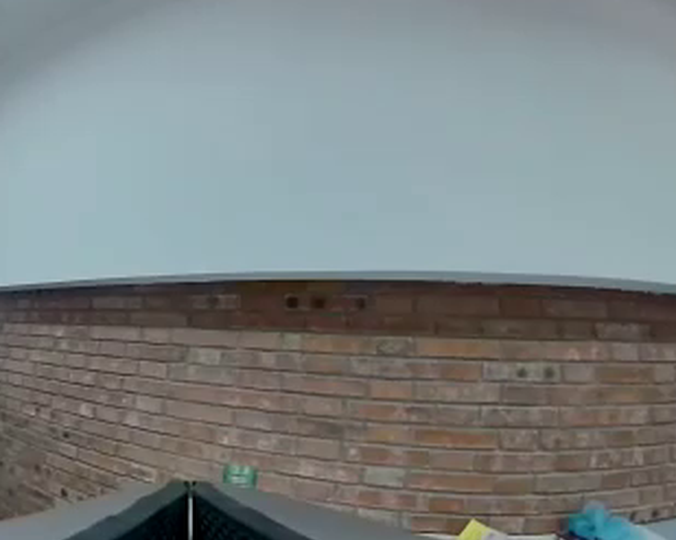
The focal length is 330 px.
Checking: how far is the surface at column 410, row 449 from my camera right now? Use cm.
85.8
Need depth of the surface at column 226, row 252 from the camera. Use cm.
87.1
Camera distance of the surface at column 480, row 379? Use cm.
91.6
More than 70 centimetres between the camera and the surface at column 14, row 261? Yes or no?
yes
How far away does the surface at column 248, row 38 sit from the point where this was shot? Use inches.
44.1
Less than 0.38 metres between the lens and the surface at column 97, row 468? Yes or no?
no
